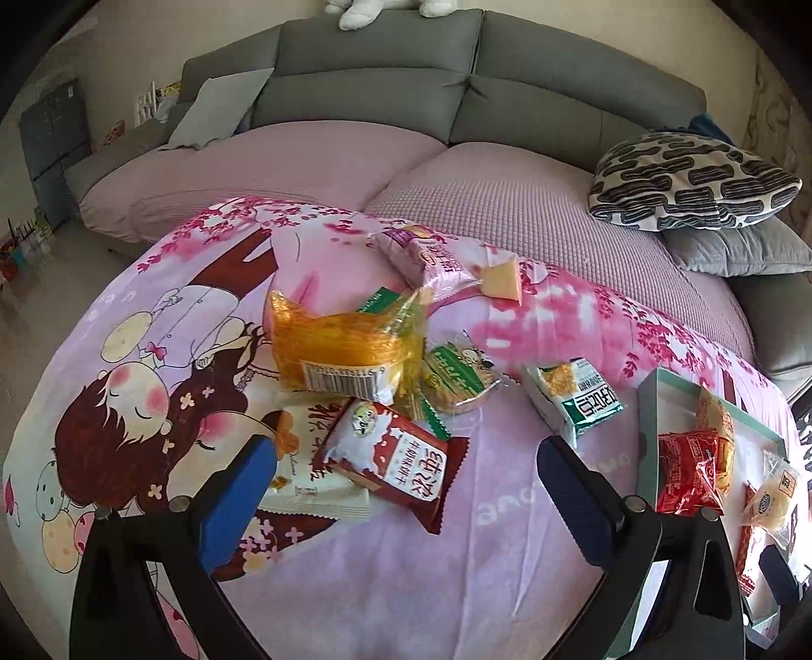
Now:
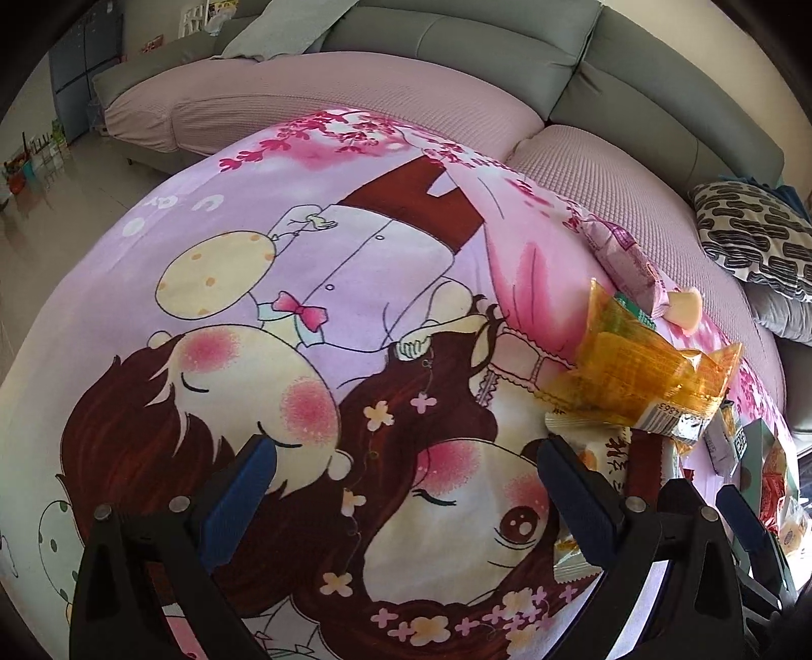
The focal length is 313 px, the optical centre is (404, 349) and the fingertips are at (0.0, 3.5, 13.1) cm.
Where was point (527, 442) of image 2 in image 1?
[267, 413]
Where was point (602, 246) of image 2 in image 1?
[388, 252]
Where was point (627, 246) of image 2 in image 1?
[405, 244]
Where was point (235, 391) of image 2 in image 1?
[128, 394]
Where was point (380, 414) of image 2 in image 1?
[187, 400]
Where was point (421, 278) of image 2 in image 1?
[215, 320]
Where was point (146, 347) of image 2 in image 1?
[97, 379]
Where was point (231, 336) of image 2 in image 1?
[129, 368]
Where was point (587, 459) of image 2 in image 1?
[284, 417]
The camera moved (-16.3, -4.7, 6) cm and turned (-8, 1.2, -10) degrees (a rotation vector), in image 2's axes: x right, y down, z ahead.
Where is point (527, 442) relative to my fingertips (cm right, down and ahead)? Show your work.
Match in image 1: (267, 413)
Lens distortion: too large to triangulate
Depth by eye ≈ 13.8 cm
Right of the camera ≈ 5.9 cm
Down from the camera ≈ 4.5 cm
Offset = (right, down, depth) − fingertips = (5.9, 4.5, 13.8) − (0.0, 3.5, 13.1) = (5.9, 1.0, 0.7) cm
Between the fingers? no
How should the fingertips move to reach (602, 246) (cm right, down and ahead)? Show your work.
Match in image 1: (388, 252)
Lens distortion: too large to triangulate
Depth by eye ≈ 20.7 cm
Right of the camera ≈ 16.1 cm
Down from the camera ≈ -8.4 cm
Offset = (right, down, depth) − fingertips = (16.1, -8.4, 20.7) − (0.0, 3.5, 13.1) = (16.1, -11.9, 7.6) cm
Between the fingers? no
